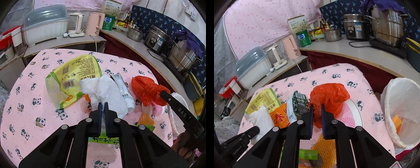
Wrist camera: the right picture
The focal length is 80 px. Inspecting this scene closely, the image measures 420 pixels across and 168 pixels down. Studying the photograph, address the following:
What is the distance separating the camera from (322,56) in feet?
2.09

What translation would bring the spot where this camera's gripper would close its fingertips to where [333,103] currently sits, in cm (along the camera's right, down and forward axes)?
(2.9, -0.7, 1.5)

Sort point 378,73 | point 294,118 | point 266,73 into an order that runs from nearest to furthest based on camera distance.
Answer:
point 294,118, point 378,73, point 266,73

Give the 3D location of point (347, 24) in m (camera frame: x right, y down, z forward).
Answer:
(0.262, -0.538, 0.501)

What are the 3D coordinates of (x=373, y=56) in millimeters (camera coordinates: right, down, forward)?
(287, -156, 318)

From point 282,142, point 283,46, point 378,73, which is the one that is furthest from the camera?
point 283,46

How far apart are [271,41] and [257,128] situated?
92.3 cm

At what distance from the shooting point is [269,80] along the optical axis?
22.55 inches

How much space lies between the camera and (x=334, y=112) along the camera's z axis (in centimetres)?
13.5

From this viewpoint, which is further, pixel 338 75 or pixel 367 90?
pixel 338 75

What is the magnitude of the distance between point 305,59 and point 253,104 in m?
0.58

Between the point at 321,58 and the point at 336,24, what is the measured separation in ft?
2.32

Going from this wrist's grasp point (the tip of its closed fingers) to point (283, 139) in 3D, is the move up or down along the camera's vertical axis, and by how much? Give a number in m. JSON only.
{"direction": "down", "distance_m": 0.018}

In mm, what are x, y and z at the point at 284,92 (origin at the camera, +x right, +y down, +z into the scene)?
(-157, 27, 351)

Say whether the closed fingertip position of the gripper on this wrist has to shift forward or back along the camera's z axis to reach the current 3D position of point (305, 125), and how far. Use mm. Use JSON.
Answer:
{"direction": "back", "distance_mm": 52}

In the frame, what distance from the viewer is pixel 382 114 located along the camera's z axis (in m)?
0.15

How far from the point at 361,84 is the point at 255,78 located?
826 mm

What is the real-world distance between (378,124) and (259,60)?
847mm

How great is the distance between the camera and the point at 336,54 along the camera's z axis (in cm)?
44.7

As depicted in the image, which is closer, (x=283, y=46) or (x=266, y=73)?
(x=266, y=73)

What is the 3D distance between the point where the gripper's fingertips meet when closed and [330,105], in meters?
0.03

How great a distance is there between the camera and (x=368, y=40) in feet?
1.73

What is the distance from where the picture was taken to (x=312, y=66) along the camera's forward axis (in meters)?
0.91

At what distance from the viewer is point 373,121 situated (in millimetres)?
152

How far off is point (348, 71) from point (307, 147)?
1.022 ft

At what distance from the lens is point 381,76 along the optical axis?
29.5 centimetres

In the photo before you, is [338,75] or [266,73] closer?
[338,75]
